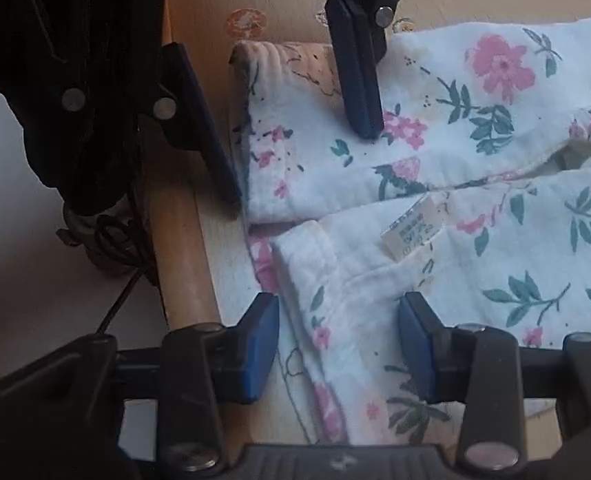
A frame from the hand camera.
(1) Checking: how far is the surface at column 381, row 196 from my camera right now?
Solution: The camera is 170 millimeters from the surface at column 381, row 196.
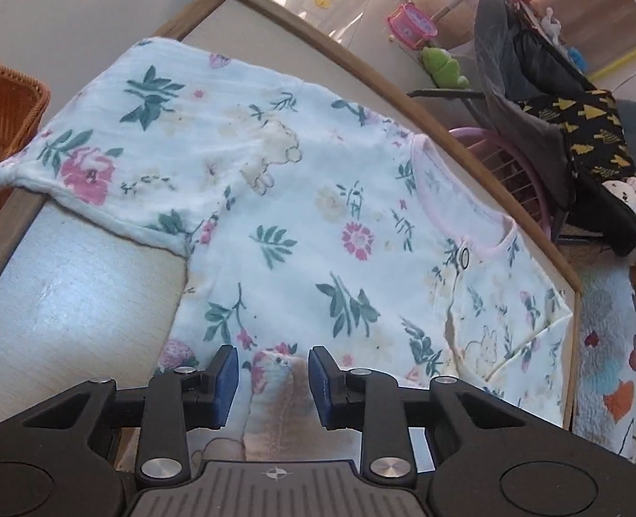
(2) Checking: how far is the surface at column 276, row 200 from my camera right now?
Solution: The camera is 197 millimeters from the surface at column 276, row 200.
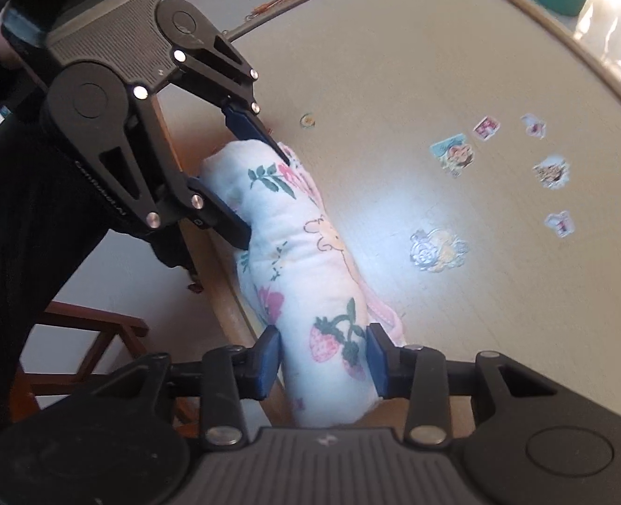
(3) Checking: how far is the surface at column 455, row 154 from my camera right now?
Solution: The camera is 223 millimeters from the surface at column 455, row 154.
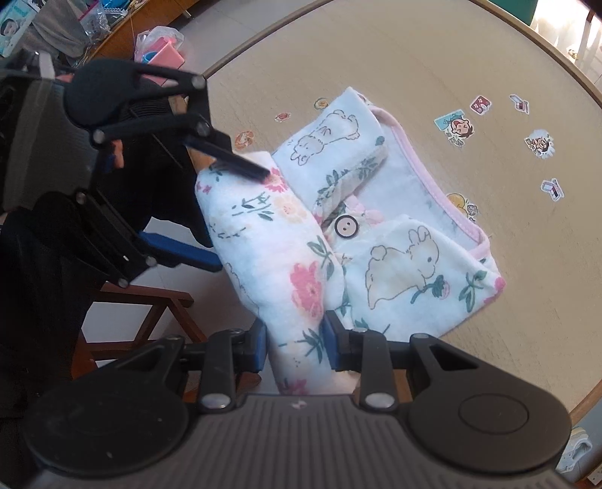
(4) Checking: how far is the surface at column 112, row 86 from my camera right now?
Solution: The camera is 108 millimeters from the surface at column 112, row 86.
